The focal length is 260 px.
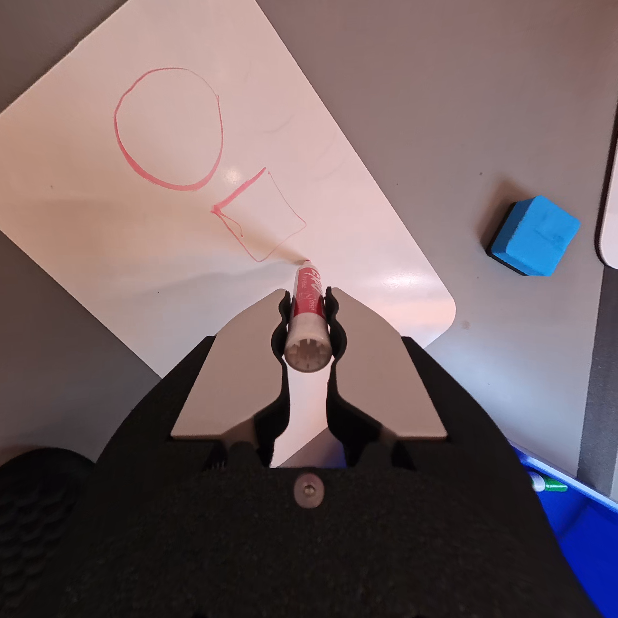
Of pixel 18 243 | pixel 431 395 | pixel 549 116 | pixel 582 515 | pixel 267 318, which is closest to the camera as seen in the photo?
pixel 431 395

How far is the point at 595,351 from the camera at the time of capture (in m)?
0.258

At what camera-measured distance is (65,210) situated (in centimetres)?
18.1

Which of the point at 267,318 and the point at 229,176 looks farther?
the point at 229,176

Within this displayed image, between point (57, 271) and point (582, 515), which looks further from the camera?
point (582, 515)

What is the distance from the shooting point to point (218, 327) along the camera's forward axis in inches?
8.19

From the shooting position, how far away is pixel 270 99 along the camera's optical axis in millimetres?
184

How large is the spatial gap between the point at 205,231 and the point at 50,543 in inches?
10.68

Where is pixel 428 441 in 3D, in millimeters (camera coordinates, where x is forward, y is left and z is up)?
(62, -29, -32)

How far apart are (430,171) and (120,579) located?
0.259 m

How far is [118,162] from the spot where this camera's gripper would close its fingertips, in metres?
0.165

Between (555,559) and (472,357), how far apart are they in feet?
0.744

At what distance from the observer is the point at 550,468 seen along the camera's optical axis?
142 millimetres

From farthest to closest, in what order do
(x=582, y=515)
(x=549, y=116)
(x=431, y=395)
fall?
(x=582, y=515) > (x=549, y=116) > (x=431, y=395)

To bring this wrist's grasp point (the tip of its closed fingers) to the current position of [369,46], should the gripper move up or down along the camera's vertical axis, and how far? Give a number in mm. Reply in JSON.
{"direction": "up", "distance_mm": 180}

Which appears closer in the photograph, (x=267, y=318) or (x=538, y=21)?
(x=267, y=318)

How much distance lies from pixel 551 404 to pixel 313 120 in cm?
34.5

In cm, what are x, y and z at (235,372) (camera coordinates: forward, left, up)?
(8.0, 2.3, -2.0)

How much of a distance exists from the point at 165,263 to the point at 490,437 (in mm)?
211

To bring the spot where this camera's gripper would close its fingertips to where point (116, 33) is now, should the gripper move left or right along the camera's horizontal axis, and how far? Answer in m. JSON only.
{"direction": "left", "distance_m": 0.124}

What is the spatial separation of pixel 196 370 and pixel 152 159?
0.176 meters

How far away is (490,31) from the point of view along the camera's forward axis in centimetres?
19.4

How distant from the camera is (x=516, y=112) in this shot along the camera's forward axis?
20.7 centimetres

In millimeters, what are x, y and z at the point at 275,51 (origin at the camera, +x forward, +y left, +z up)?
(179, 23, 178)

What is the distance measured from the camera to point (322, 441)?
238 mm

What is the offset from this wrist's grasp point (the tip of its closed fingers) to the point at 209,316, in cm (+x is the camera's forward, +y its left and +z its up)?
(6.1, 7.8, -1.4)

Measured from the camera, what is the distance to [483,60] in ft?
0.647
